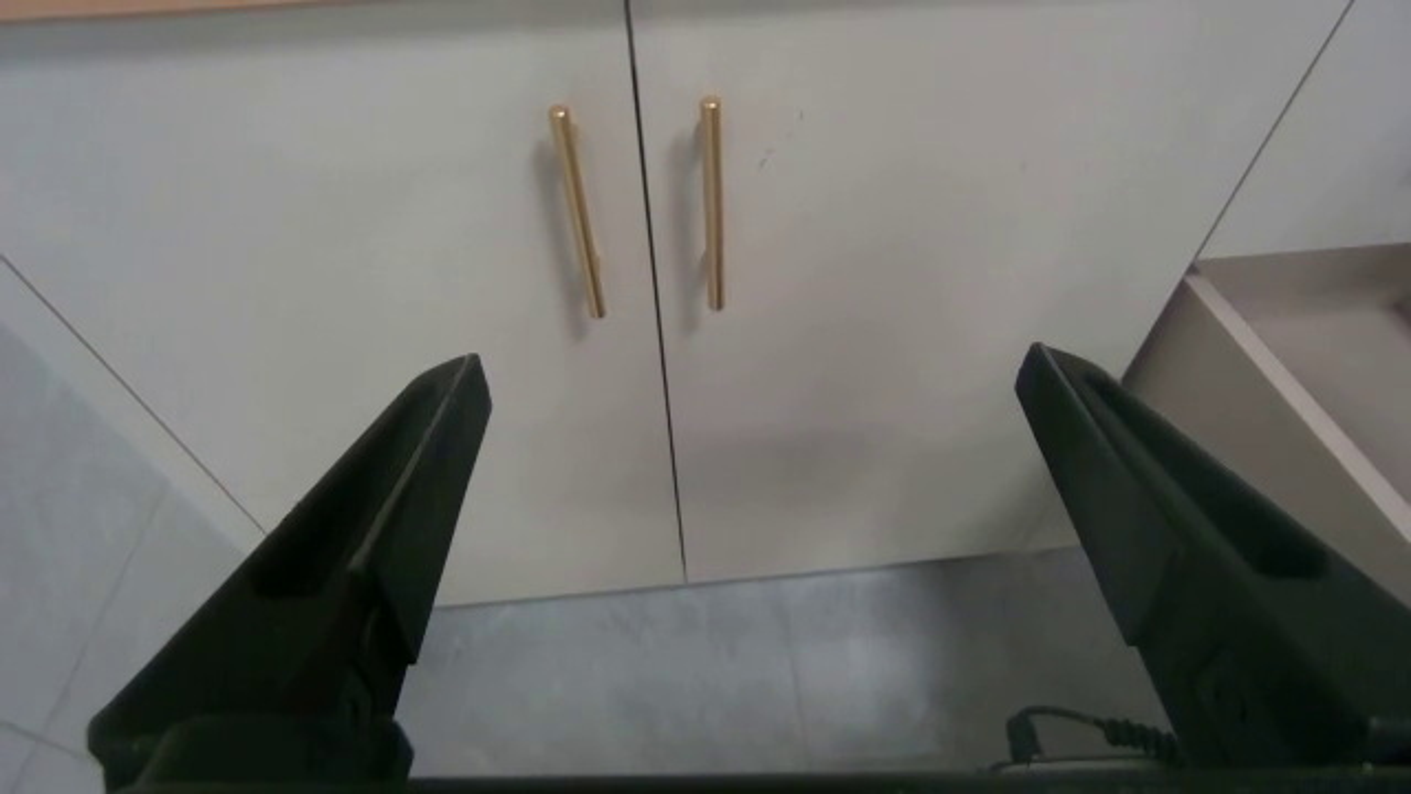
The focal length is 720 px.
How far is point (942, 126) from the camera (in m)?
0.398
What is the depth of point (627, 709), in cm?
83.2
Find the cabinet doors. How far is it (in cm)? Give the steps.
Pixel: (442, 331)
Opposite edges: (72, 325), (648, 288)
Apparent size = √((648 − 72)² + (325 − 288)²) = 577 px
True size ≈ 35.8 cm
Depth = focal length × true size ÷ apparent size = 720 × 35.8 ÷ 577 = 44.7 cm
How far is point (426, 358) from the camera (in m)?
0.486
